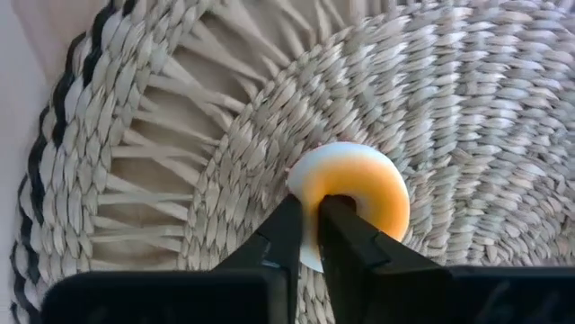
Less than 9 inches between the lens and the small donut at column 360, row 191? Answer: yes
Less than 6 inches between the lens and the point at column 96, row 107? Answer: yes
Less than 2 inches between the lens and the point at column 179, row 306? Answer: yes
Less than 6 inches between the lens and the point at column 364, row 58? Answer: yes
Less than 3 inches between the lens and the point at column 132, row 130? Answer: no
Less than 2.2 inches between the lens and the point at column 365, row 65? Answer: no
